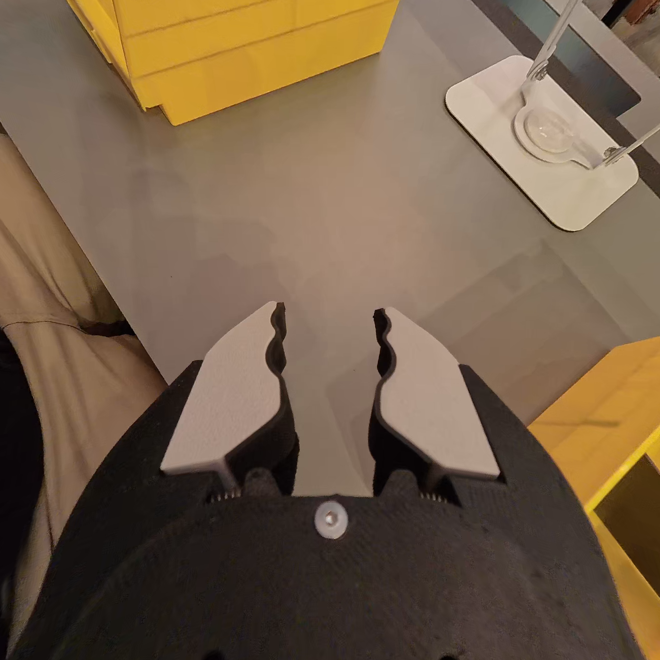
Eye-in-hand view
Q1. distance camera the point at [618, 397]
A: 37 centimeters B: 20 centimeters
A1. B

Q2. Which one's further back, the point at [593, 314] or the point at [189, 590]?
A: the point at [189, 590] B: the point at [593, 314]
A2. B

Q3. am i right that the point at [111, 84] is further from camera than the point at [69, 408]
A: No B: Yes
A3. B

